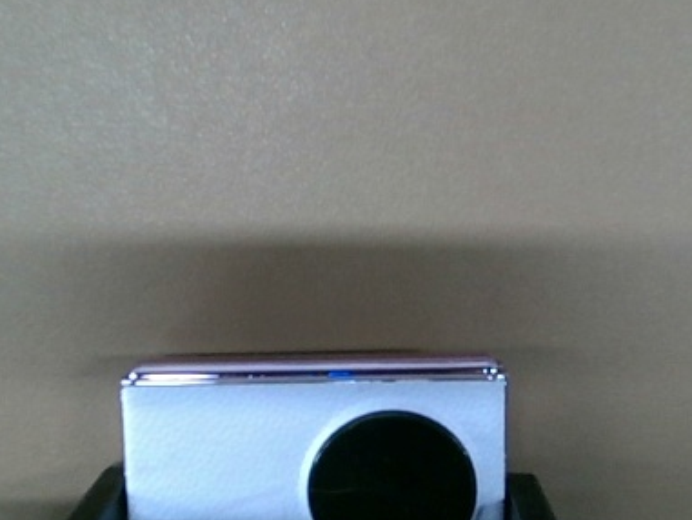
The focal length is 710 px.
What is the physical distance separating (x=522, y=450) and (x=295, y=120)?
0.290 ft

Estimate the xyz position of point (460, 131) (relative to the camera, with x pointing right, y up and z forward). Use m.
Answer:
(0.025, 0.028, 0.150)

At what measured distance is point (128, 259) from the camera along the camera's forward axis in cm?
14.7

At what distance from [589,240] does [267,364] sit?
7.5 cm

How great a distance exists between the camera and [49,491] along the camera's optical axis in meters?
0.15

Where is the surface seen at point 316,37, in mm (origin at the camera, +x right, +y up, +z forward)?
(-6, 46, 145)

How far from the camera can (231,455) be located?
0.14 meters

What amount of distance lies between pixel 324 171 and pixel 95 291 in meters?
0.05

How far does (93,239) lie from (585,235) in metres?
0.10

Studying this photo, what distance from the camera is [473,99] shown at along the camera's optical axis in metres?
0.15

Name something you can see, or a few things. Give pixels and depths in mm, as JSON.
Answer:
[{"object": "pale lilac-white phone", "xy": [217, 477], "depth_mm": 136}]

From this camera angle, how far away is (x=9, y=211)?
14.4 cm

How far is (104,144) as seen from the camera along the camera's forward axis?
0.14 metres

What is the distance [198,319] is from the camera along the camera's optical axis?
15.0 centimetres

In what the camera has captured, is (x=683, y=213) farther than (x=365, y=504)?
Yes

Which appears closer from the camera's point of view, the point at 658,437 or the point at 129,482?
the point at 129,482

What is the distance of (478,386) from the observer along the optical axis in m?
0.13
